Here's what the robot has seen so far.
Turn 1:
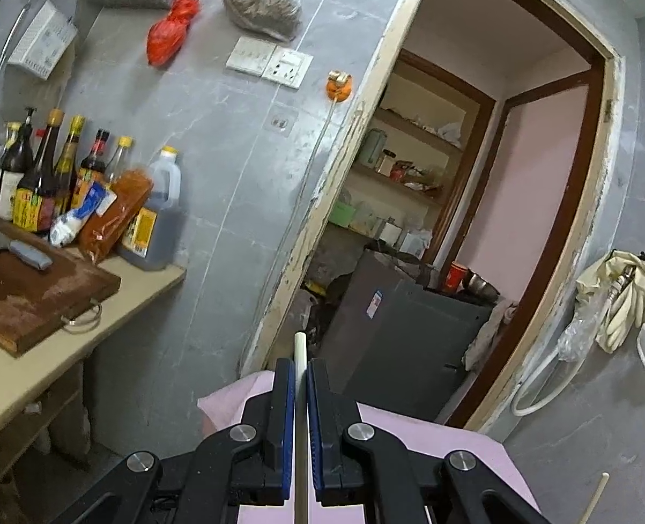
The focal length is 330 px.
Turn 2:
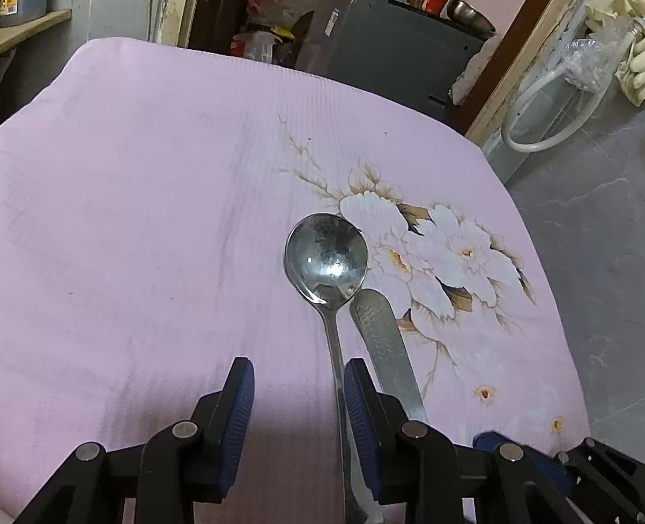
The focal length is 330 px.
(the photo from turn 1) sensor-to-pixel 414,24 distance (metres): 1.656
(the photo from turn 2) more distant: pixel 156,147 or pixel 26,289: pixel 156,147
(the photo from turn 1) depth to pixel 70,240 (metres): 0.517
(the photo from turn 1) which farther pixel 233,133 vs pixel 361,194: pixel 361,194
